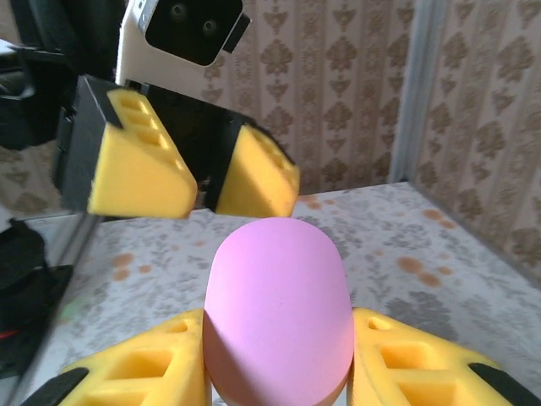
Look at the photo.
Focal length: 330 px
Comparing point 205,285 and point 517,380, the more distant object is point 205,285.
Straight-line distance, point 262,22 to point 239,342: sixty-eight centimetres.
Depth-wise, of point 95,41 and point 374,266, the nearer is point 95,41.
